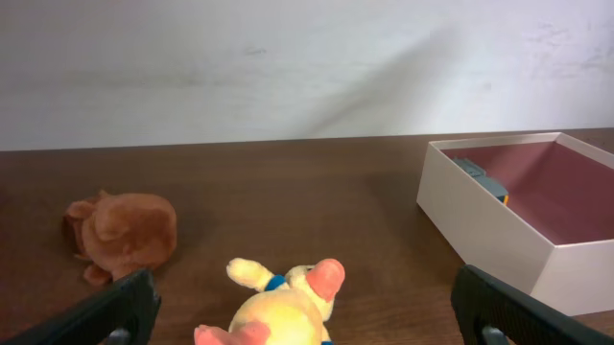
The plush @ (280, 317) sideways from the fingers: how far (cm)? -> left 1.7
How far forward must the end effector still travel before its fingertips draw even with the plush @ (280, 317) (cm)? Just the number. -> 7.0
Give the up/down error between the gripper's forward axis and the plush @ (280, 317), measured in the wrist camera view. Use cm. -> down 10.3
